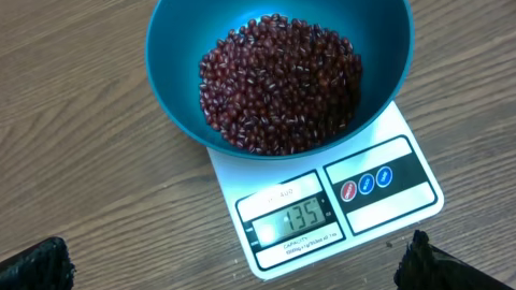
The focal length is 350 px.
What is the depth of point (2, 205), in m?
0.322
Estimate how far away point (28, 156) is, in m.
0.335
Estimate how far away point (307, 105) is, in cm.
24.7
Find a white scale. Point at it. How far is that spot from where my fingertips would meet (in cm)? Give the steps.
Where the fingertips would meet: pixel (238, 258), depth: about 9.5 cm
White scale: pixel (313, 204), depth: about 26.4 cm
Forward = object depth - fingertip depth = 26.4 - 9.5 = 16.9 cm
Right of the fingertips: about 5.5 cm
Down from the fingertips: about 1.9 cm
Distance = sqrt(forward^2 + right^2 + down^2) = sqrt(16.9^2 + 5.5^2 + 1.9^2) = 17.9 cm
